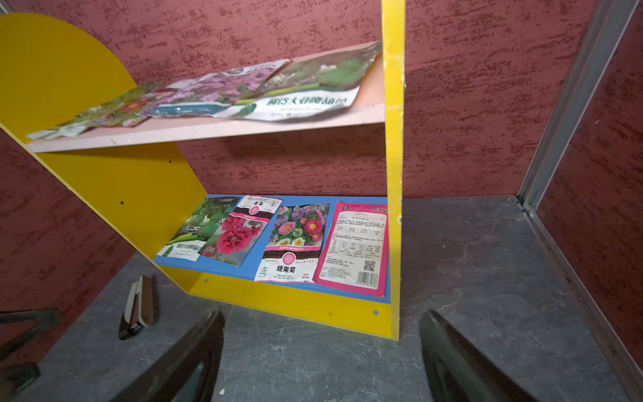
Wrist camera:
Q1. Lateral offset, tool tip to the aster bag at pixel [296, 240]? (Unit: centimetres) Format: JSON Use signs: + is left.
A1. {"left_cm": 4.2}

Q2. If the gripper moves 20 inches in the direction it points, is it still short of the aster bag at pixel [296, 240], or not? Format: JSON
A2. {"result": false}

